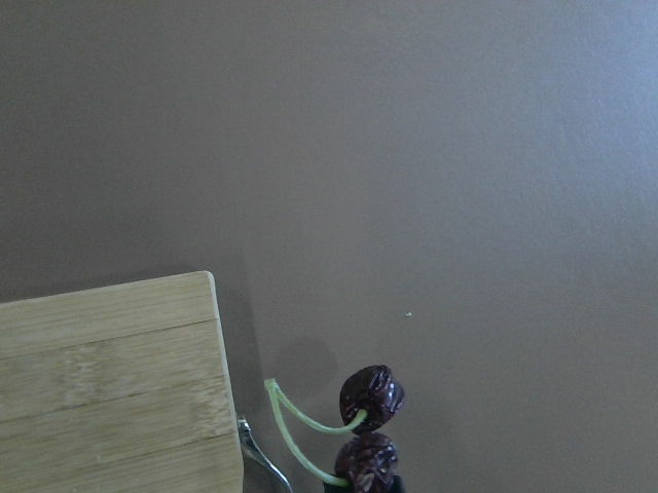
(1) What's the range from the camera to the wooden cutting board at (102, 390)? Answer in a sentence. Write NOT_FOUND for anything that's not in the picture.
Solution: It's roughly 17.9 cm from the lens.
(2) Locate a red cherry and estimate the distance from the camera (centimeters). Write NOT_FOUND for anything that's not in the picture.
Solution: (373, 396), 17.6 cm
